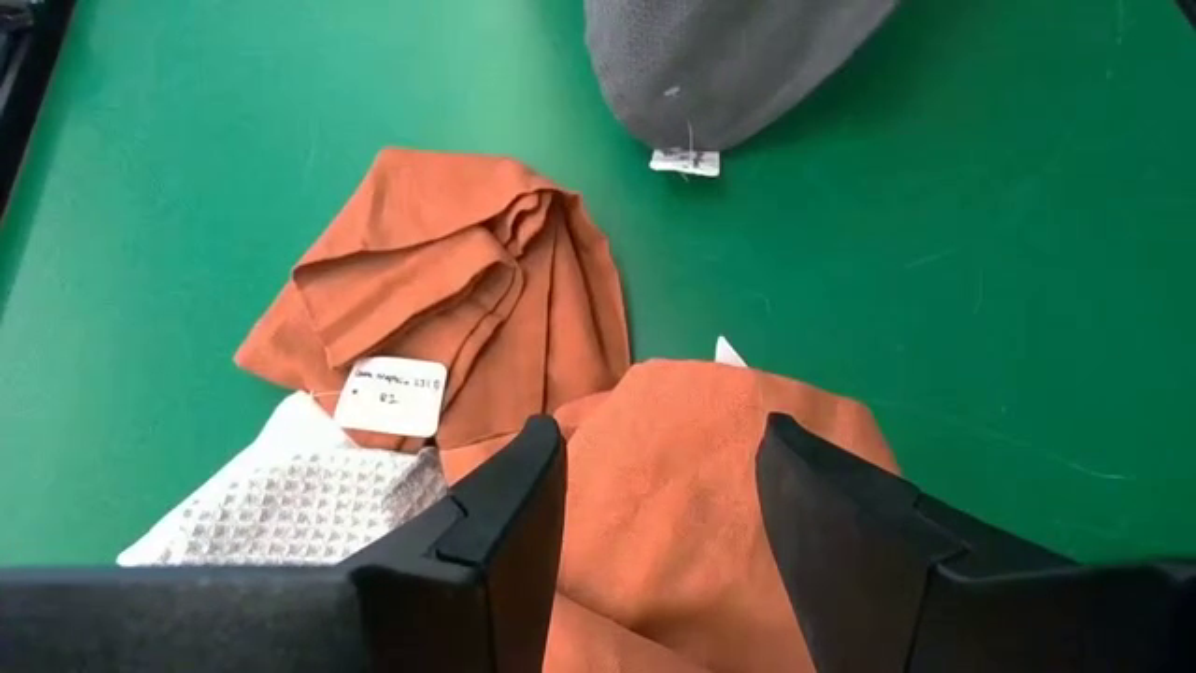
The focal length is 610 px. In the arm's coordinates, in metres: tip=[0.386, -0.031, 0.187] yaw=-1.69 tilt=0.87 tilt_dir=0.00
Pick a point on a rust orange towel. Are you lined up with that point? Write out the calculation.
Rust orange towel: pixel (692, 466)
Going straight down, the gripper lands at: (678, 541)
Gap right in the picture ≈ 0.007 m
Gap up in the picture ≈ 0.021 m
Picture right, in the arm's axes = (cos(yaw), sin(yaw)) = (cos(-1.69), sin(-1.69)) = (-0.119, -0.993)
Picture up, in the arm's axes = (-sin(yaw), cos(yaw)) = (0.993, -0.119)
Move = gap right × picture right + gap up × picture up = 0.007 × (-0.119, -0.993) + 0.021 × (0.993, -0.119) = (0.020, -0.009) m
Target = tip + move = (0.386, -0.031) + (0.020, -0.009) = (0.406, -0.040) m
Length of the move = √(0.020² + (-0.009)²) = 0.022 m
Lined up (within 0.02 m)? 0.022 ≥ 0.02, so no
